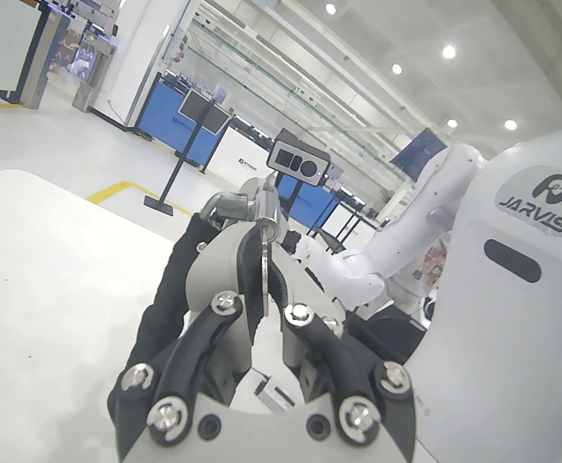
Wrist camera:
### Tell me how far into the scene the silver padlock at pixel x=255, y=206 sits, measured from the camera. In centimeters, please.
About 16.1 centimeters

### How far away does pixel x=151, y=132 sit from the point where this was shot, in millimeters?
About 4038 millimeters

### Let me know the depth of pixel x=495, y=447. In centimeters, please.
About 26.6 centimeters

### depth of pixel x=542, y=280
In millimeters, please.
About 241 millimeters

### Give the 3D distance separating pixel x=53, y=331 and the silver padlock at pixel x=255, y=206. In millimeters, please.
About 362 millimeters

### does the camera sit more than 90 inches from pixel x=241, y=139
Yes

